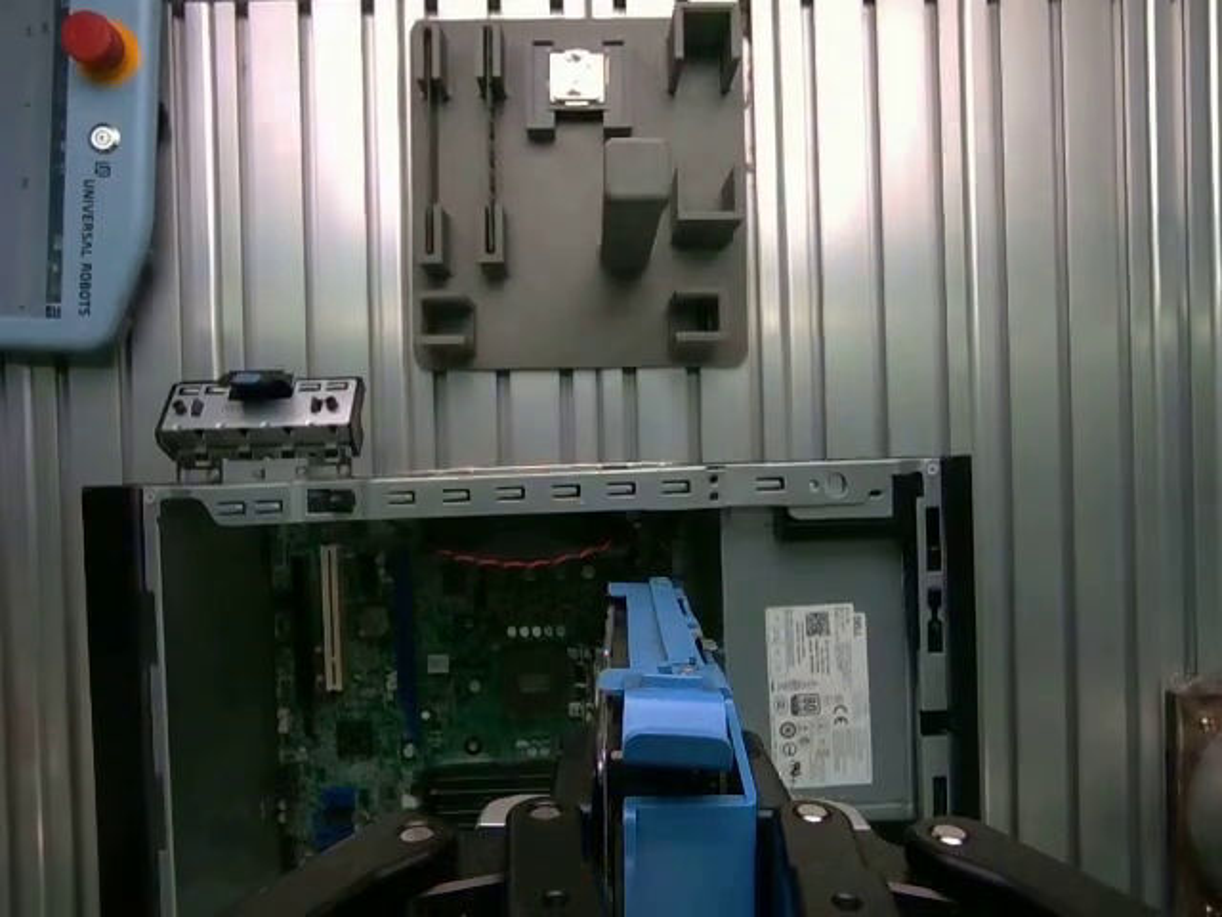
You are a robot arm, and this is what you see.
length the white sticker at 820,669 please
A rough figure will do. 8 cm
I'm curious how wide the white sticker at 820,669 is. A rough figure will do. 4 cm
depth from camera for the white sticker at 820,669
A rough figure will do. 32 cm
